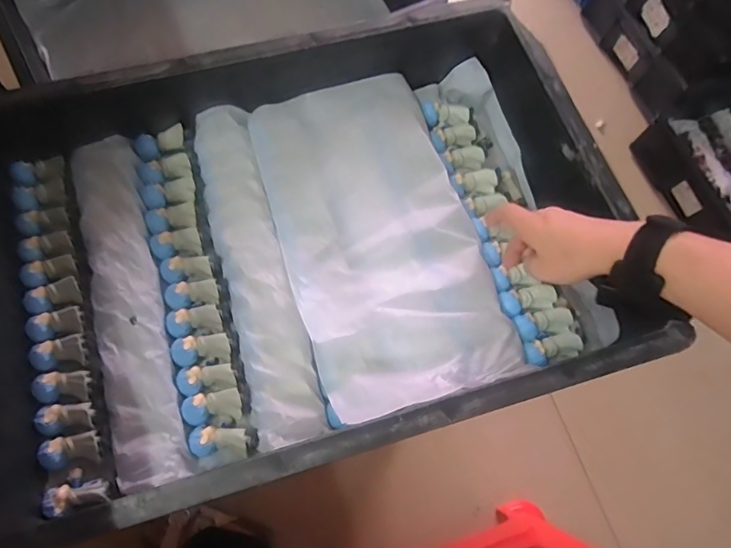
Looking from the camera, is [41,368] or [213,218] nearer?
[41,368]

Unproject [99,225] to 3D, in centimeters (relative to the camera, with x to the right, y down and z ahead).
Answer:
(-26.2, -4.7, 47.4)

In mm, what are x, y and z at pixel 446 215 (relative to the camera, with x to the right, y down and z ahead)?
(80, -58, 507)

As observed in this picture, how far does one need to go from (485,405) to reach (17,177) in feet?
1.688

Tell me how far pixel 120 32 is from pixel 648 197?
1.165m

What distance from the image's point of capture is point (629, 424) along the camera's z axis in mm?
941

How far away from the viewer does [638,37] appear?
1.259 metres

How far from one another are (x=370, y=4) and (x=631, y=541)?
3.437 feet

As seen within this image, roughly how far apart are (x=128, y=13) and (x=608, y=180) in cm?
77.0

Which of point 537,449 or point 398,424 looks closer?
point 398,424

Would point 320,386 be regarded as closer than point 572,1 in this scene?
Yes

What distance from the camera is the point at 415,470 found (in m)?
0.992

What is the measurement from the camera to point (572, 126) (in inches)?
19.86

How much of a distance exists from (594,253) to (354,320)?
0.202 m

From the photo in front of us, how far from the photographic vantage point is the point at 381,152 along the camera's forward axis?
0.528 meters

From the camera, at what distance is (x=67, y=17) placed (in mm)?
789

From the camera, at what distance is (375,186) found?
516mm

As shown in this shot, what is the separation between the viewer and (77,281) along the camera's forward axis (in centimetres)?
46.4

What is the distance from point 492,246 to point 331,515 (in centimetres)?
67.2

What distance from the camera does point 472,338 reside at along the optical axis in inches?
18.37

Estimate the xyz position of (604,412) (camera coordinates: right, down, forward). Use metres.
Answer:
(0.454, 0.266, 0.959)

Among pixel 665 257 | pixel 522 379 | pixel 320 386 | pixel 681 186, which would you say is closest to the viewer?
pixel 665 257

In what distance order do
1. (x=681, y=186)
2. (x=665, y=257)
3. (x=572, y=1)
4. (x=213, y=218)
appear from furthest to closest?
(x=572, y=1)
(x=681, y=186)
(x=213, y=218)
(x=665, y=257)
